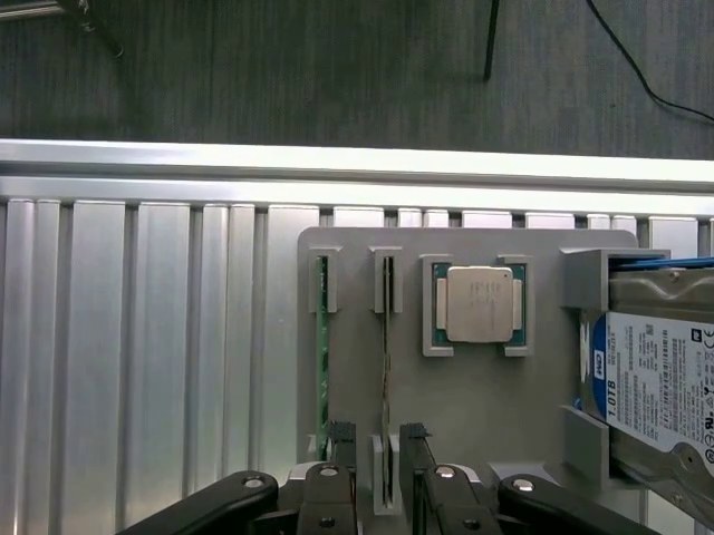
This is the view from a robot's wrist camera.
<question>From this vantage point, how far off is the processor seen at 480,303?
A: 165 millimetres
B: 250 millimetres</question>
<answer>B</answer>
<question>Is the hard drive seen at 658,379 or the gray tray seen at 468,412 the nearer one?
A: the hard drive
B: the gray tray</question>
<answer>A</answer>
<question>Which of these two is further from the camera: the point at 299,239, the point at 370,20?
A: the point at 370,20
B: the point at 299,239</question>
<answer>A</answer>
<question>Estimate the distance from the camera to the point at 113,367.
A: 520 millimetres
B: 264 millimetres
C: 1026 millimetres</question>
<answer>B</answer>
